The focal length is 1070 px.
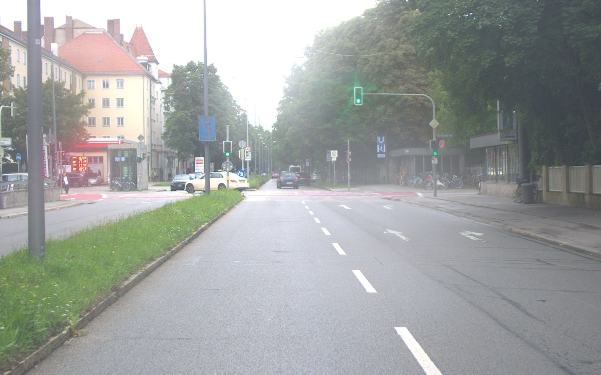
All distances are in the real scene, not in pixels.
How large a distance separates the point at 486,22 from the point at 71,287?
763 inches

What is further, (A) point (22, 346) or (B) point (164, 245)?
(B) point (164, 245)

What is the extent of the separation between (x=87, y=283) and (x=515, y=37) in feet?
63.0

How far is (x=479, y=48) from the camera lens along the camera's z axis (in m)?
30.1

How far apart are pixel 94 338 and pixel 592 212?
83.7ft

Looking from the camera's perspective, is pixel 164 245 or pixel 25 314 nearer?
pixel 25 314

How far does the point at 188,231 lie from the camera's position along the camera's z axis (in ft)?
69.6

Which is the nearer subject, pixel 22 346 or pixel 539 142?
pixel 22 346

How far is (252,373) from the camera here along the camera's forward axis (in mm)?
7987

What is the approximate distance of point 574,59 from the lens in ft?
116

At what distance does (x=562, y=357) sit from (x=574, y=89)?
34384 mm

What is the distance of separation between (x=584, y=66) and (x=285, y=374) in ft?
94.4

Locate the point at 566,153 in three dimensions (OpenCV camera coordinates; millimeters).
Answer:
(9945, -1129, 39811)

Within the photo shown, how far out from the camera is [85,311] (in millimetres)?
10116

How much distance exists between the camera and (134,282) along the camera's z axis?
528 inches

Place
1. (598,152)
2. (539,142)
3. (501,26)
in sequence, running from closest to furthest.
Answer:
(501,26) < (598,152) < (539,142)

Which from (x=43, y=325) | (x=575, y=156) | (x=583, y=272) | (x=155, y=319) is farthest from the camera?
(x=575, y=156)

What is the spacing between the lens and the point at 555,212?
1334 inches

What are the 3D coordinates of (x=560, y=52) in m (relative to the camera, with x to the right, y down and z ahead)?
(8.62, -4.29, 35.28)

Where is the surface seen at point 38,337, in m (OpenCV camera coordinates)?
(-2.02, 1.19, 8.30)

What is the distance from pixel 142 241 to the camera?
53.5ft

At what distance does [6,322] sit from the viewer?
841 centimetres

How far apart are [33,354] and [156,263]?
7.79 meters
